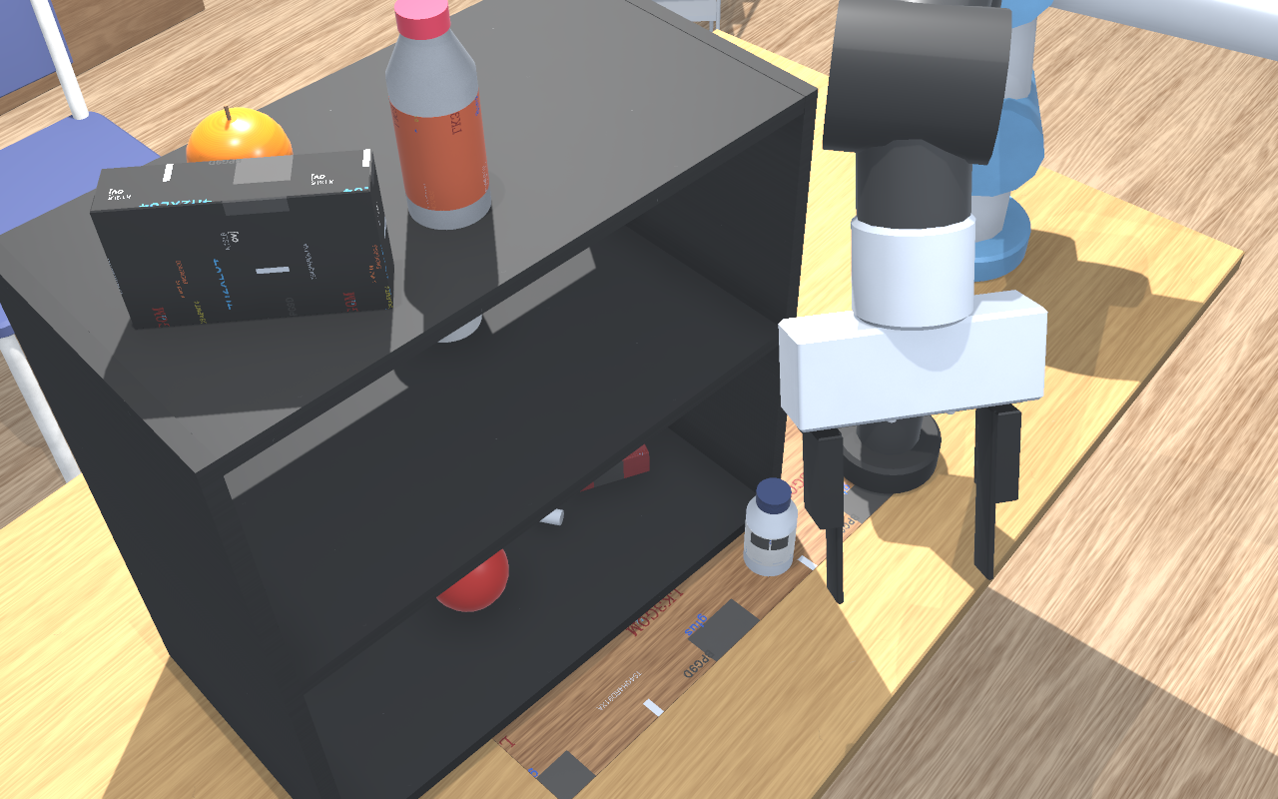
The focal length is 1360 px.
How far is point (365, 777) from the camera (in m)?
1.074
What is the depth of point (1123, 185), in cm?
301.9
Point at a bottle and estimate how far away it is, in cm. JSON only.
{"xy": [437, 119], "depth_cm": 78.5}
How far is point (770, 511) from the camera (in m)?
1.163
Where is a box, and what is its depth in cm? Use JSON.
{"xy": [246, 238], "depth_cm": 74.7}
